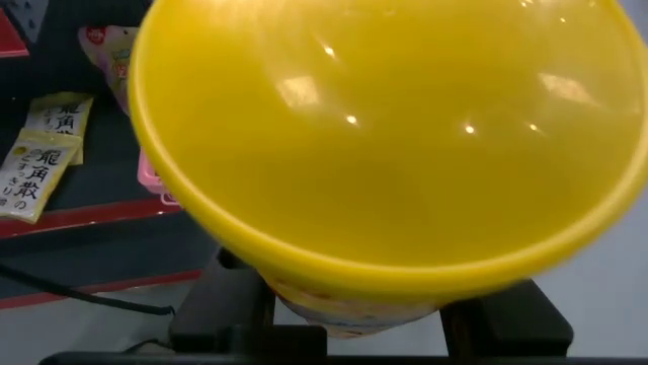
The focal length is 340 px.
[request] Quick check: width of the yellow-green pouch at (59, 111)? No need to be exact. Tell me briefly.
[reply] Edge to edge, the yellow-green pouch at (59, 111) spans 13 cm.
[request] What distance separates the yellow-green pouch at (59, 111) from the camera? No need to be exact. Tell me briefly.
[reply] From the viewpoint of this photo, the yellow-green pouch at (59, 111) is 73 cm away.
